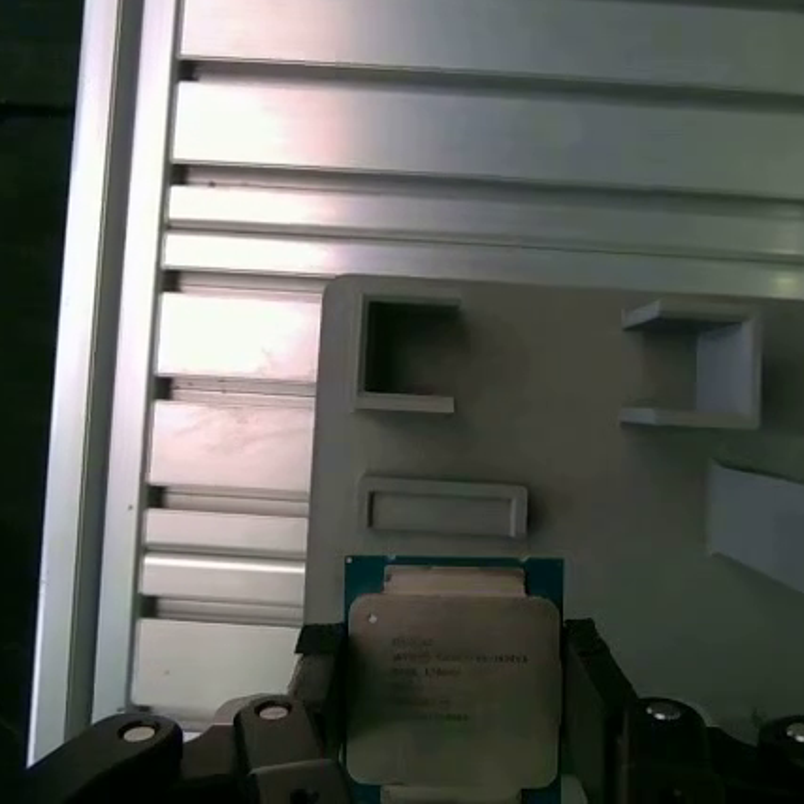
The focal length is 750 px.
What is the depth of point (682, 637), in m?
0.262
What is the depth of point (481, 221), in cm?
27.7
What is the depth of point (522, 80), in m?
0.279
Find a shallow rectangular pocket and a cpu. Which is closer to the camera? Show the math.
Shallow rectangular pocket: at (445, 509), depth ≈ 25.5 cm
Cpu: at (450, 691), depth ≈ 14.8 cm
Comparison: 14.8 < 25.5
Closer: cpu
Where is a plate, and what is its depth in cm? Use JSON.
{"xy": [599, 466], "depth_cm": 26.5}
